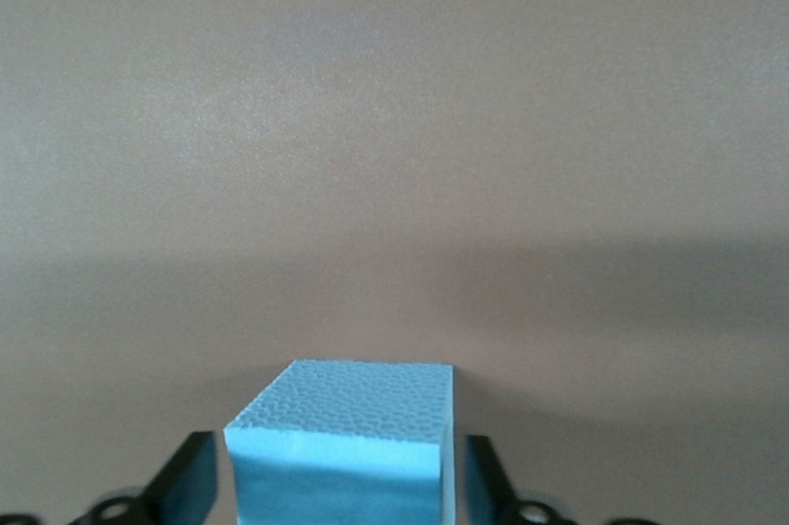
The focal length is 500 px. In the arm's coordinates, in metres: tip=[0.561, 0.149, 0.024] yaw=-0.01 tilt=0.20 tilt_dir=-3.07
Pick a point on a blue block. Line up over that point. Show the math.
Blue block: pixel (341, 476)
Going straight down, the gripper lands at: (343, 452)
Offset right in the picture ≈ 0.008 m
Offset up in the picture ≈ 0.011 m (as if seen from straight overhead; perspective puts the point's pixel below the landing spot)
Picture right, in the arm's axes = (cos(yaw), sin(yaw)) = (cos(-0.01), sin(-0.01)) = (1.000, -0.010)
Picture up, in the arm's axes = (-sin(yaw), cos(yaw)) = (0.010, 1.000)
Move = offset right × picture right + offset up × picture up = 0.008 × (1.000, -0.010) + 0.011 × (0.010, 1.000) = (0.008, 0.011) m
Goal = tip + move = (0.561, 0.149) + (0.008, 0.011) = (0.569, 0.160) m
Distance to move = √(0.008² + 0.011²) = 0.014 m
Lined up before moving (within 0.02 m)? 0.014 < 0.02, so yes
